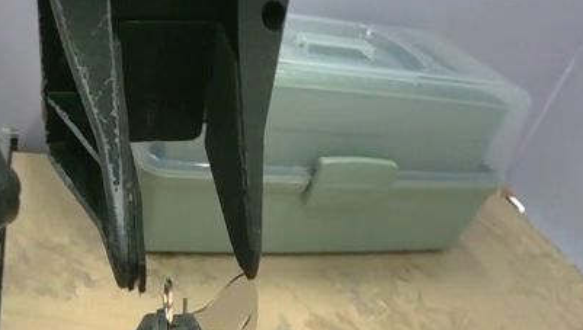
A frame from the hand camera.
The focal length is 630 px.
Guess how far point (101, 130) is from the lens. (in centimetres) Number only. 17.5
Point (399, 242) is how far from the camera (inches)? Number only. 29.6
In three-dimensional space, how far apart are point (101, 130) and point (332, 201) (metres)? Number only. 0.486
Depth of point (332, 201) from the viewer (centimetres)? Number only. 65.0
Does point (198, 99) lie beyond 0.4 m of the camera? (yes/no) no
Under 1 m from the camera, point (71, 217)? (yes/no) yes
